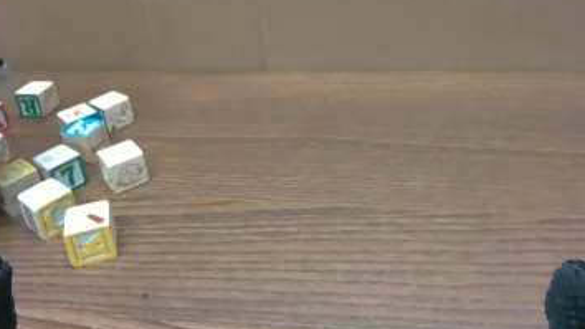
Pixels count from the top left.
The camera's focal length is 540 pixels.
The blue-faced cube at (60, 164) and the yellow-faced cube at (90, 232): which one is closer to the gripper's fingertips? The yellow-faced cube
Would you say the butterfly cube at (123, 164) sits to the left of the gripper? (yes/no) Yes
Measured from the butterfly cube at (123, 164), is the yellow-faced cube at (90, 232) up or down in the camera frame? Down
